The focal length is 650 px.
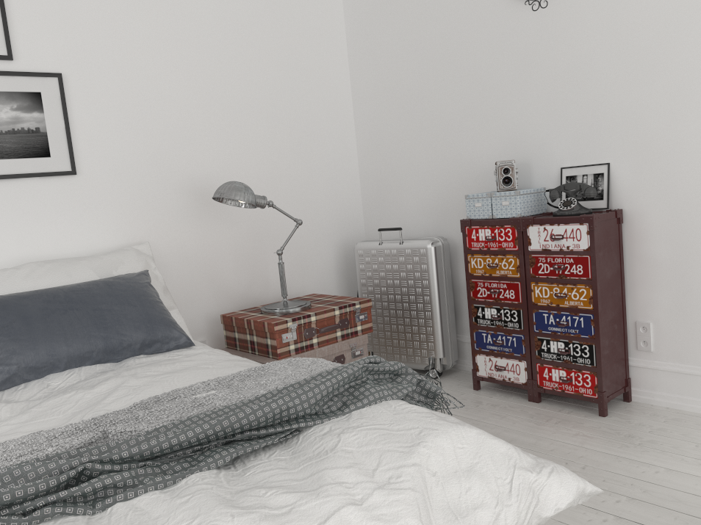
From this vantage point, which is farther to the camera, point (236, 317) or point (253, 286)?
point (253, 286)

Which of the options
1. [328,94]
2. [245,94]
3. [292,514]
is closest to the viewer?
[292,514]

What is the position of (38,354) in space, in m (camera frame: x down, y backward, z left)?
(0.35, -2.44, 1.18)

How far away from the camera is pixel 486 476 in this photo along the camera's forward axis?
1.59m

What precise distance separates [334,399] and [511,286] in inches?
66.7

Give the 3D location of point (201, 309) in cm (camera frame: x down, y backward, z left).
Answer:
(27, -366, 84)

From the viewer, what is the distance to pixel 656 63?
288cm

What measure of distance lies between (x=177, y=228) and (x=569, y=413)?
7.31 feet

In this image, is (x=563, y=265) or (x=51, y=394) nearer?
(x=51, y=394)

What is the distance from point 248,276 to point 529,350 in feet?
5.42

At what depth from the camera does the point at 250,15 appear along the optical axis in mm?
3835

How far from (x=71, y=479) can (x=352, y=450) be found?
650 mm

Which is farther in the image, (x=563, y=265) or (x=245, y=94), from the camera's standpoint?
(x=245, y=94)

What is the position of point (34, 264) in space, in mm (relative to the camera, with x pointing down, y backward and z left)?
(10, -2858, 1395)

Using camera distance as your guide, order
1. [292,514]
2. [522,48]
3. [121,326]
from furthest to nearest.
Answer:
[522,48] > [121,326] > [292,514]

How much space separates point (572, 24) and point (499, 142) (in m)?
0.69

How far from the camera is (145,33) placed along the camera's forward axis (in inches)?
134

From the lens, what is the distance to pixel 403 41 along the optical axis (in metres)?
3.95

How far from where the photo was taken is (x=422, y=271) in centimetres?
376

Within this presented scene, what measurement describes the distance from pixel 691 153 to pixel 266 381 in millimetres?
2076

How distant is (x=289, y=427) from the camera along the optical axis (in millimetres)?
1725

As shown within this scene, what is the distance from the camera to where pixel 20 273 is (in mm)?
2787

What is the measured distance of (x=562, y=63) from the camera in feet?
10.5
